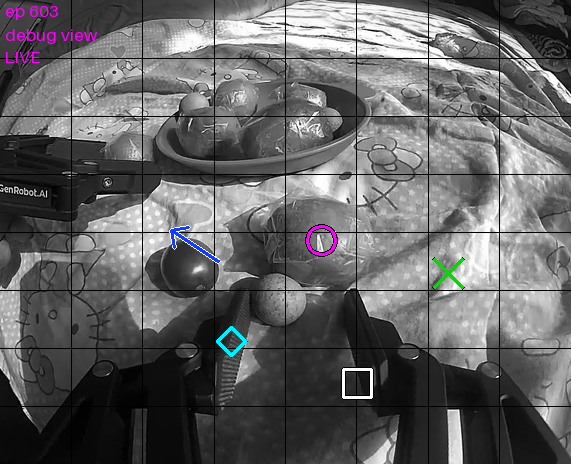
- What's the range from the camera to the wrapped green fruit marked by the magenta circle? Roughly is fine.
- 0.12 metres
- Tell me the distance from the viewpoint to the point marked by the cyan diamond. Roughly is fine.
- 0.09 metres
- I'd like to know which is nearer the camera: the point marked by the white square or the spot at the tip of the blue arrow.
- The point marked by the white square
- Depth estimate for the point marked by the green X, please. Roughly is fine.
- 0.12 metres
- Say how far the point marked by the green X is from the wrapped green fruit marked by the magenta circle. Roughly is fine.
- 0.07 metres
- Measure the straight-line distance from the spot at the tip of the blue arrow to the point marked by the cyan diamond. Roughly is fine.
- 0.09 metres
